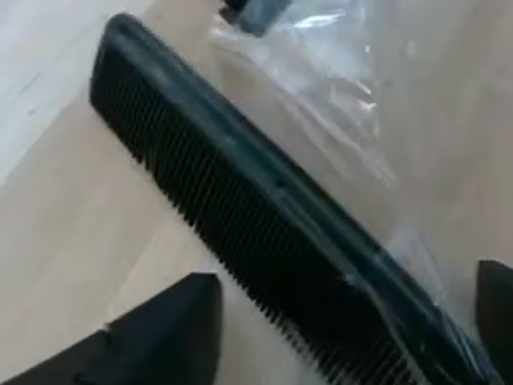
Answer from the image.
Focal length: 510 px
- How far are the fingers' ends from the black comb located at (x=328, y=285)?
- About 13 millimetres from the black comb located at (x=328, y=285).
